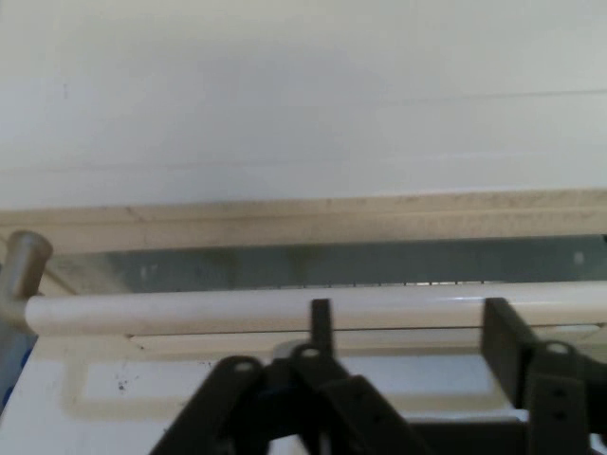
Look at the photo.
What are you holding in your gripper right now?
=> I don't appear to be holding anything; my gripper looks empty.
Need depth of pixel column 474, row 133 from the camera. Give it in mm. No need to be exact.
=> 283
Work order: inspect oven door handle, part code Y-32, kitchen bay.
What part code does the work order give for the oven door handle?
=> Y-32
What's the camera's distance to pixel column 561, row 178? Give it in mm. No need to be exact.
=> 274
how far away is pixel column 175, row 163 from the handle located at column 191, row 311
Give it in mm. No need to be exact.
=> 77
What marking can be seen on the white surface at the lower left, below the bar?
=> Small dark specks
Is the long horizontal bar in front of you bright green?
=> No, the long horizontal bar is a whitish cream colour, not green.
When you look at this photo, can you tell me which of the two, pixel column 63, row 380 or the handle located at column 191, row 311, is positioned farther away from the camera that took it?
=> pixel column 63, row 380
